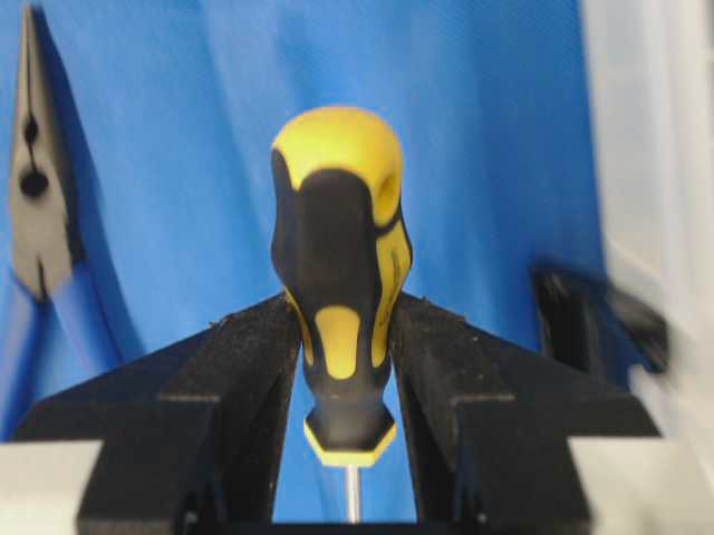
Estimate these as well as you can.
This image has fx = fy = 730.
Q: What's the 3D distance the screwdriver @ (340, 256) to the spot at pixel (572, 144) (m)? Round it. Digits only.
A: 0.11
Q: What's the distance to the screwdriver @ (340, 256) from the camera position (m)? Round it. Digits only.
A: 0.12
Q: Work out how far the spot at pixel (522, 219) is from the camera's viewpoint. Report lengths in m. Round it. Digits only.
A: 0.21
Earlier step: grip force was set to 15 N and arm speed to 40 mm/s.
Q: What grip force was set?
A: 15 N
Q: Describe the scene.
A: Two dark gripper fingers reach in from the bottom, around a screwdriver with a yellow and black handle. Beneath it is a blue surface, with blue-handled pliers on the left. Blurry white and black objects are on the right.
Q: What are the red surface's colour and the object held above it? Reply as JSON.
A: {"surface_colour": "blue", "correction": "the surface is blue, not red", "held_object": "screwdriver"}
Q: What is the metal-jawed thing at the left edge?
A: It is a pair of pliers.
